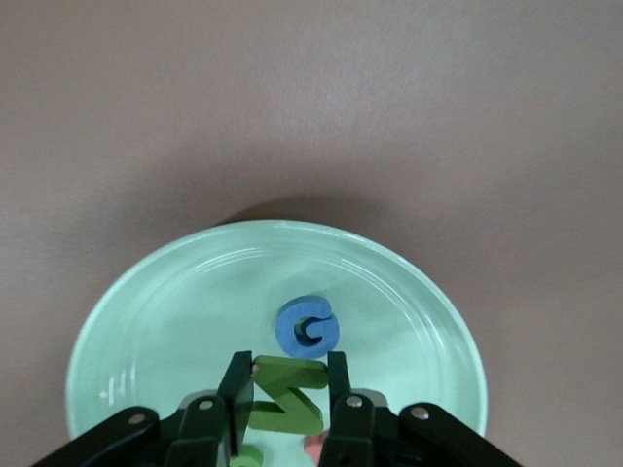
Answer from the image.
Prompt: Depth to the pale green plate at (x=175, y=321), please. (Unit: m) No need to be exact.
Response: Roughly 0.19 m from the viewpoint.

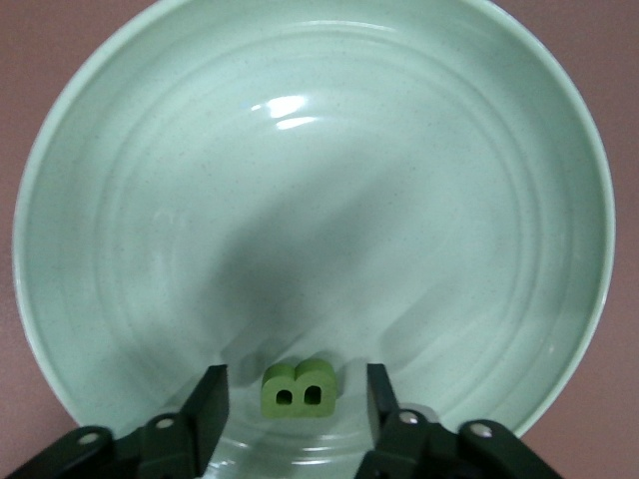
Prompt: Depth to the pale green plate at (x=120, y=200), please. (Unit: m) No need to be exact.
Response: Roughly 0.13 m from the viewpoint.

